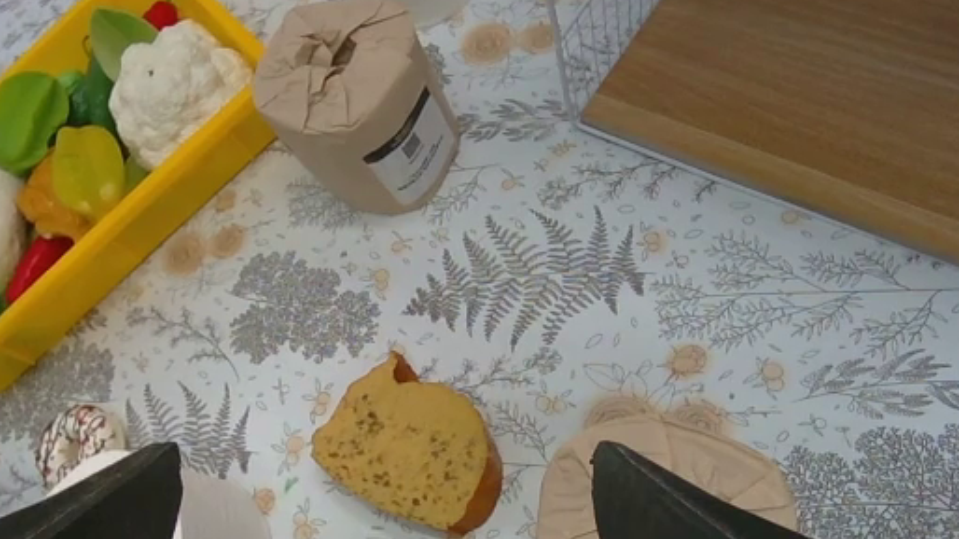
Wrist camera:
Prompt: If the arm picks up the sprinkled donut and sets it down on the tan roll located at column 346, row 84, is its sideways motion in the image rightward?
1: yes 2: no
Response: 1

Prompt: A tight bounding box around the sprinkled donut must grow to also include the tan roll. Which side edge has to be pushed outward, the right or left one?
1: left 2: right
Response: 2

